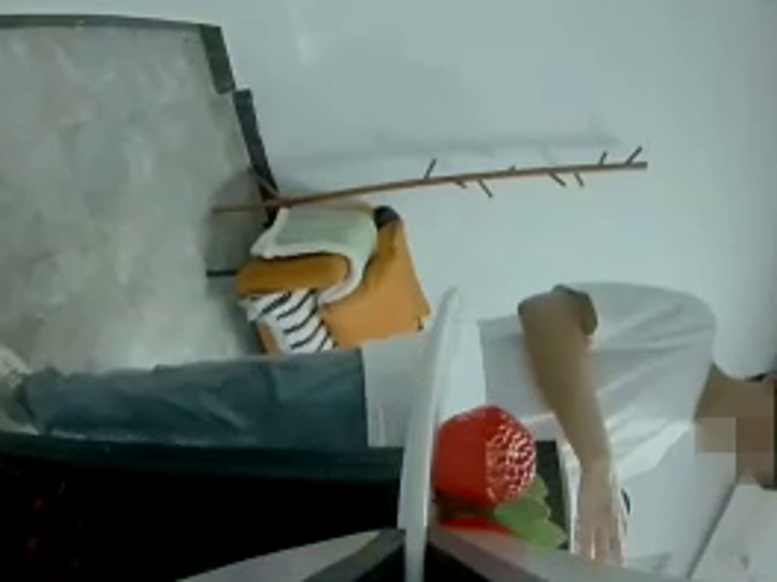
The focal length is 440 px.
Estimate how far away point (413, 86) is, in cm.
161.4
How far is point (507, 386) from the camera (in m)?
0.61
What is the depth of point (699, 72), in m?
1.45
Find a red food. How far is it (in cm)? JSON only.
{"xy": [484, 448], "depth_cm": 12.6}
